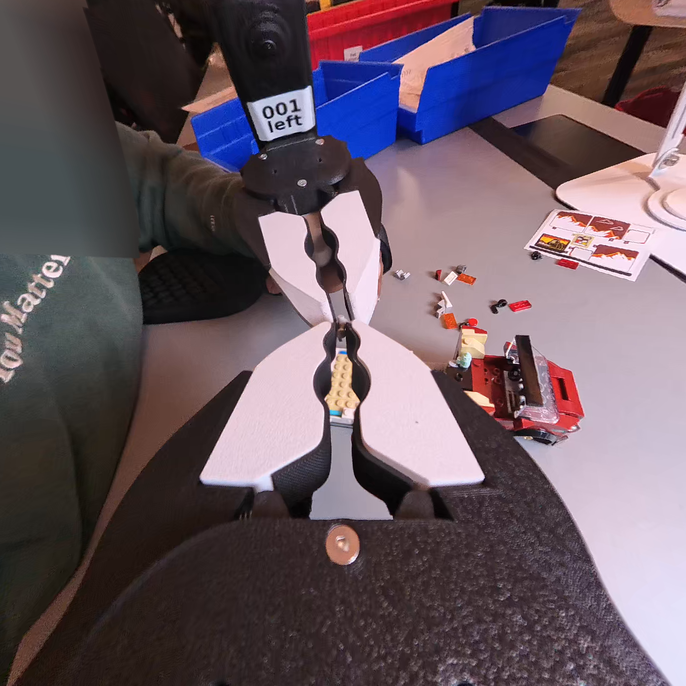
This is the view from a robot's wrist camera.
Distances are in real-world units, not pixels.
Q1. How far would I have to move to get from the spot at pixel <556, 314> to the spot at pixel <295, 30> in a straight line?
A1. Approx. 10.9in

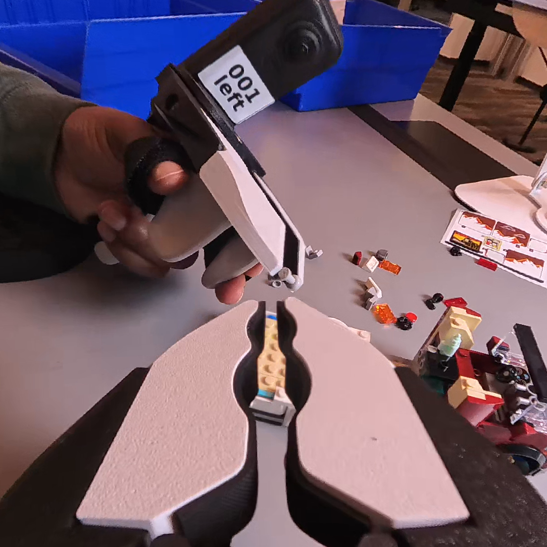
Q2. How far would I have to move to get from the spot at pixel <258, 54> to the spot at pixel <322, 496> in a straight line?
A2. Approx. 9.5in

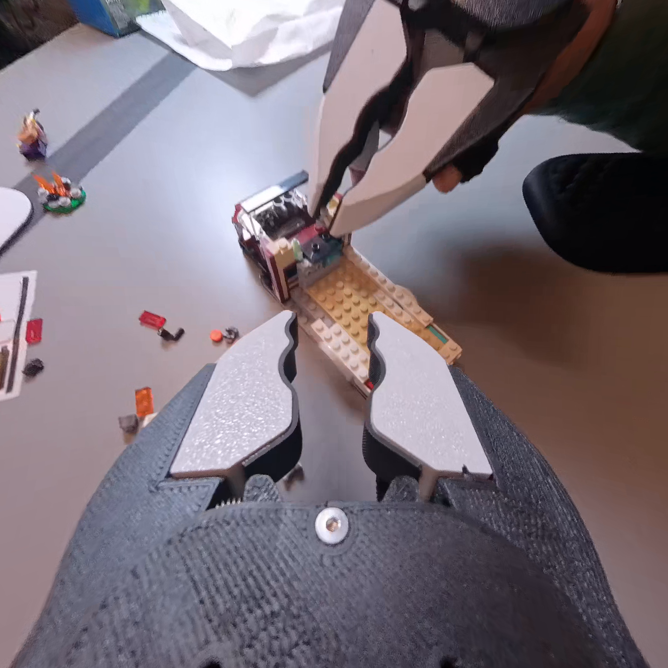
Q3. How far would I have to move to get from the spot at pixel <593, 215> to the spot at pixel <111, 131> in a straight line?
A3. Approx. 17.7in

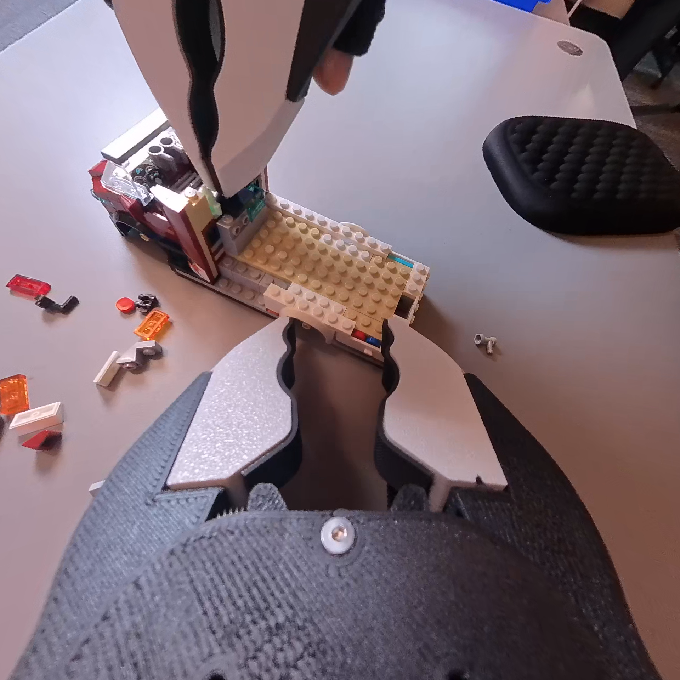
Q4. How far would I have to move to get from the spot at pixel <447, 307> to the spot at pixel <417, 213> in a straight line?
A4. Approx. 3.2in

